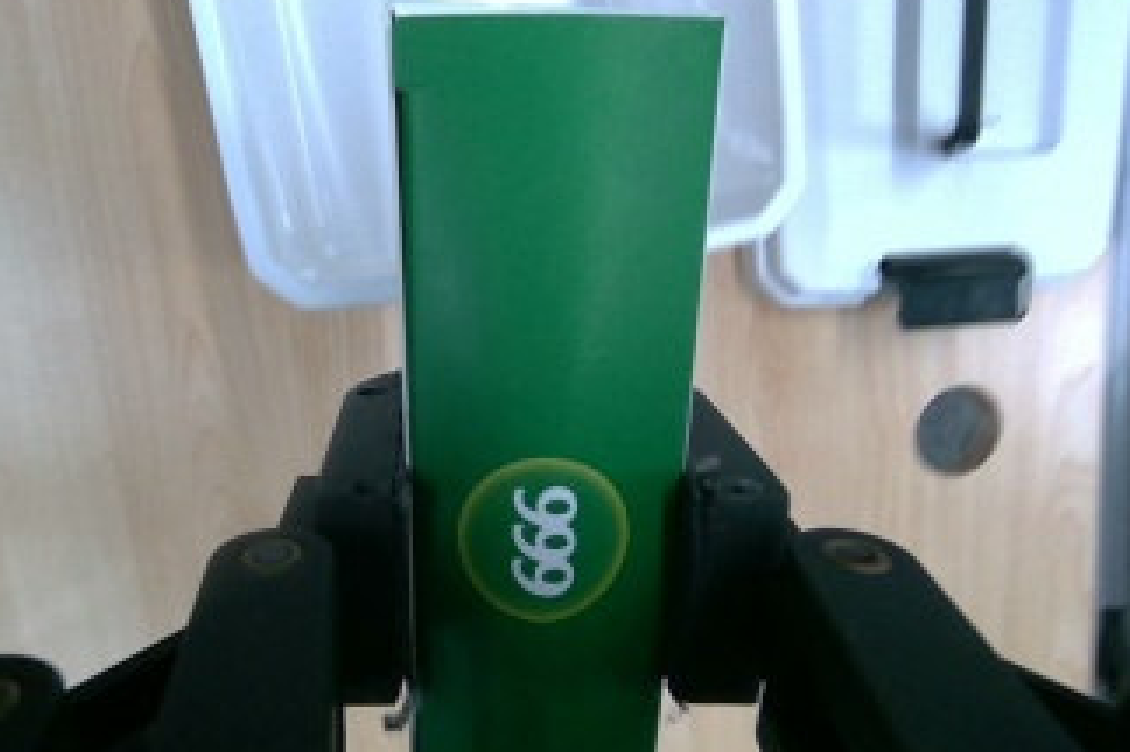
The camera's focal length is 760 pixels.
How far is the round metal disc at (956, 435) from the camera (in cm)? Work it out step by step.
Physical span ~ 4.8 cm
Opposite edges: (956, 386), (956, 473)
Apparent span = 473 - 386 = 87 px
Distance from the camera = focal length * physical span / apparent span = 760 * 4.8 / 87 = 41.9 cm
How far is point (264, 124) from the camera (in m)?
0.338
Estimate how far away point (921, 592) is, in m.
0.067
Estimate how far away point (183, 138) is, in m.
0.338
